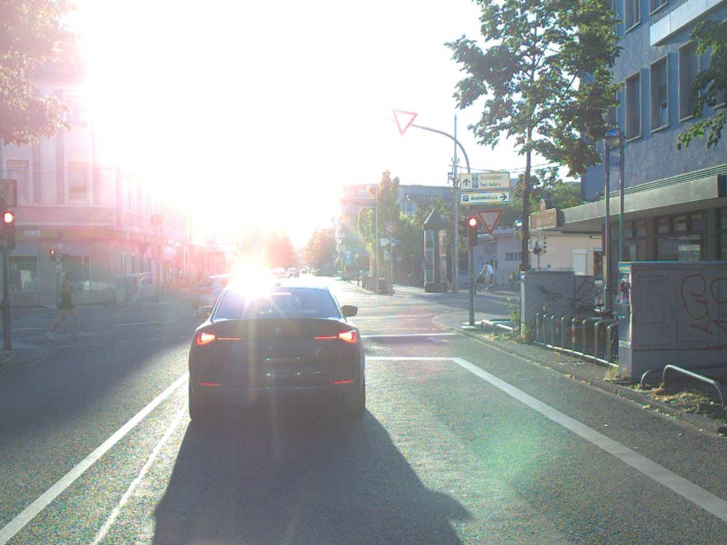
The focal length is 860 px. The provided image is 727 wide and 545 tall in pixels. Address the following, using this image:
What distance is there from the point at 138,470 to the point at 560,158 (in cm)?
1473

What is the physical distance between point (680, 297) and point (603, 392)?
194 cm

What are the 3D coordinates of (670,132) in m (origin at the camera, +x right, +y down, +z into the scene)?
(7.85, -3.42, 21.98)

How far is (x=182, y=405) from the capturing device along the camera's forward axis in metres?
10.2

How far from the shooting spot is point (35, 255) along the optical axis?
143 ft

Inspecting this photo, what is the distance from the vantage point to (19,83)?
14228 millimetres

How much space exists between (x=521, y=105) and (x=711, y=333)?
26.7ft

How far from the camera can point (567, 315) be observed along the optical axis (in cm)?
1609

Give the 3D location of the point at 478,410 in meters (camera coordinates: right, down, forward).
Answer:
(1.30, 1.49, 9.75)

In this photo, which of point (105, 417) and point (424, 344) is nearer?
point (105, 417)

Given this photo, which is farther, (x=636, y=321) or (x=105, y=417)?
(x=636, y=321)

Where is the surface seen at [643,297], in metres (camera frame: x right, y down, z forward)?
(3.99, 0.34, 12.25)

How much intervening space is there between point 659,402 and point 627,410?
60 centimetres

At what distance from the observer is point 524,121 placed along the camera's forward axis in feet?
67.3

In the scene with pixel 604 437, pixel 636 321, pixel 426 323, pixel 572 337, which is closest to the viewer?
pixel 604 437

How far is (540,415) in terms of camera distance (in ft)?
30.8

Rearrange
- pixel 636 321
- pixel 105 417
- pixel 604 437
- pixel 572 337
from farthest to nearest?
1. pixel 572 337
2. pixel 636 321
3. pixel 105 417
4. pixel 604 437

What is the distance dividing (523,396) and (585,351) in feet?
14.2

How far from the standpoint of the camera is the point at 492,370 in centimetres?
1403

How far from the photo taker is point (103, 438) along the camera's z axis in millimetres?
8261

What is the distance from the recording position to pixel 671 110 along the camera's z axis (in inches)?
866

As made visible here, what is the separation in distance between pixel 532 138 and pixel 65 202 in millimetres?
31694

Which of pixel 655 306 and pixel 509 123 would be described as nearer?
pixel 655 306
